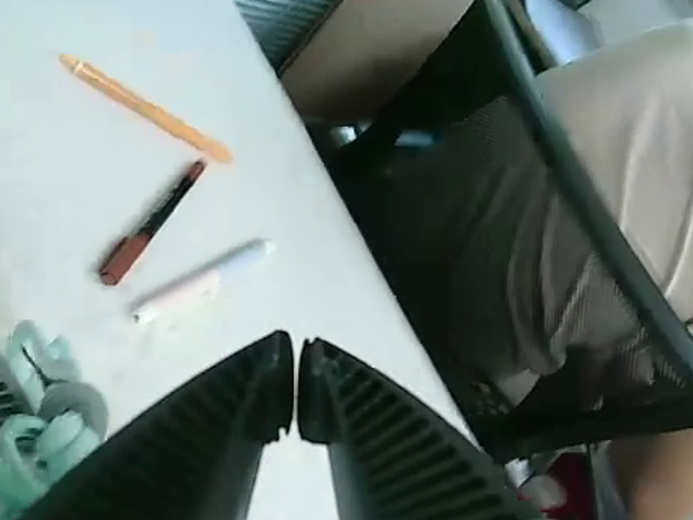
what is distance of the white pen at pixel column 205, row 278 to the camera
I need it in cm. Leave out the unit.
42.9
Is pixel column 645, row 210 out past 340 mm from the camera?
Yep.
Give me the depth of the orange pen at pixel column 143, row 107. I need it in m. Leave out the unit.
0.459
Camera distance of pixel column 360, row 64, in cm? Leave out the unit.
131.2
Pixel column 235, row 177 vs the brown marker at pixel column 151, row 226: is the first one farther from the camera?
Yep.
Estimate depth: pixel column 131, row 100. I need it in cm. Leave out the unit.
45.5
